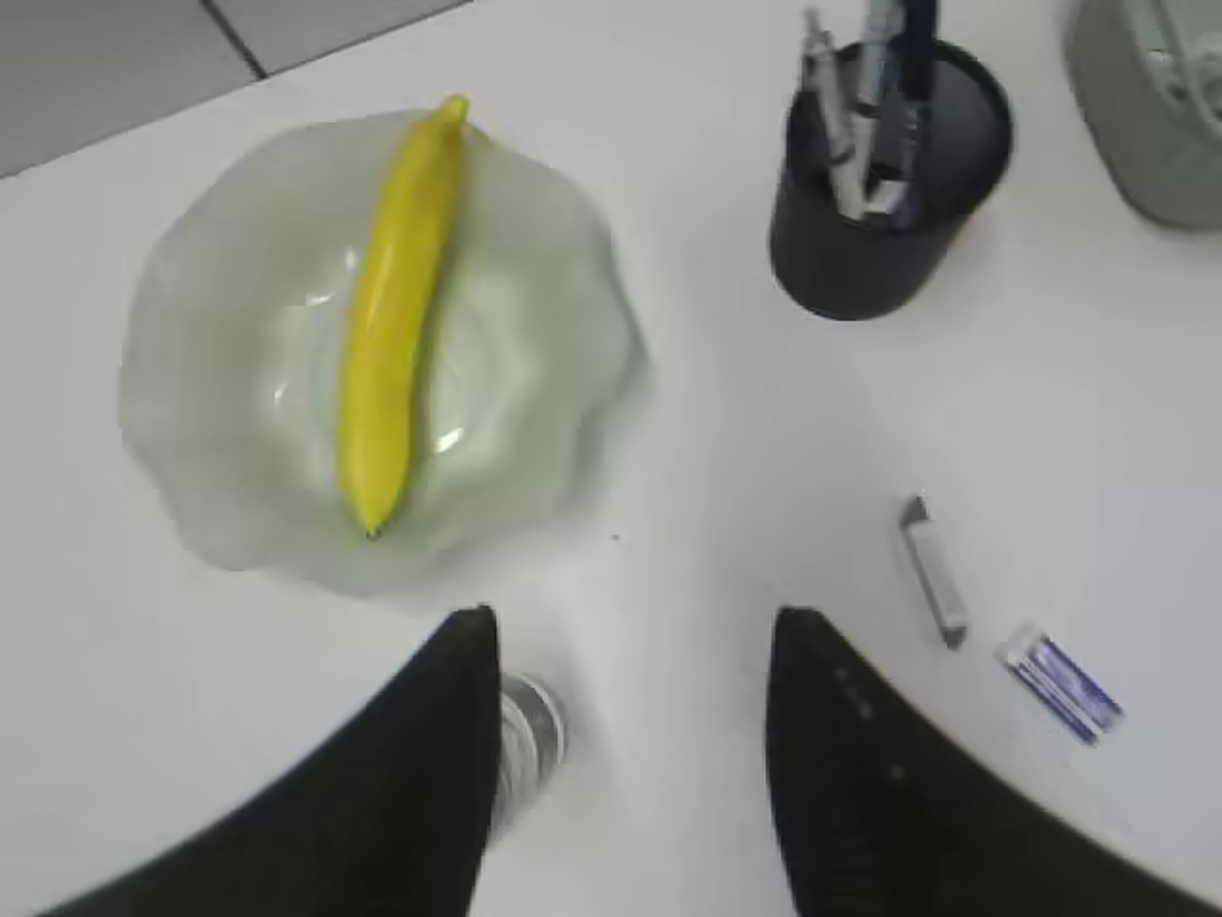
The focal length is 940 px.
Planning a pinch grasp on the eraser: how wide is it? (Unit: cm) 2.1
